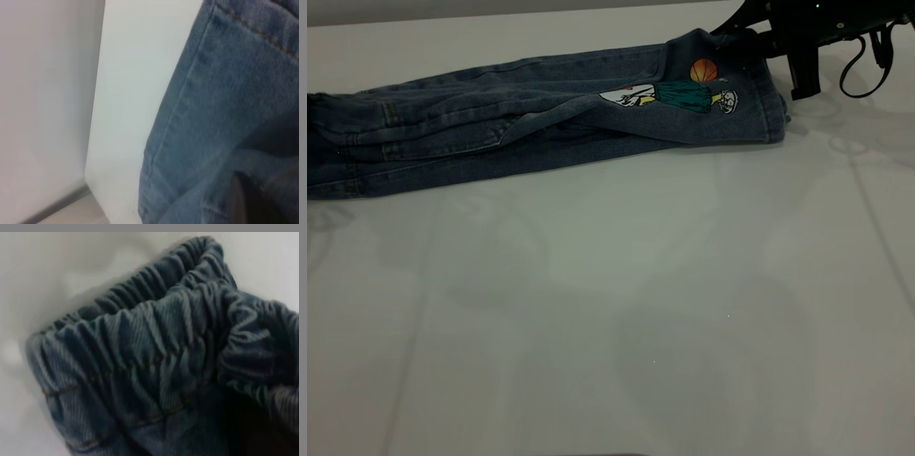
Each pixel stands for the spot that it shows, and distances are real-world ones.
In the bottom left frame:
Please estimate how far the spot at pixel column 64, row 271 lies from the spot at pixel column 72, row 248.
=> 10 mm
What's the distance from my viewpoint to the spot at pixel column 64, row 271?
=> 119 mm
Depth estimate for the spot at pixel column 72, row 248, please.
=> 119 mm
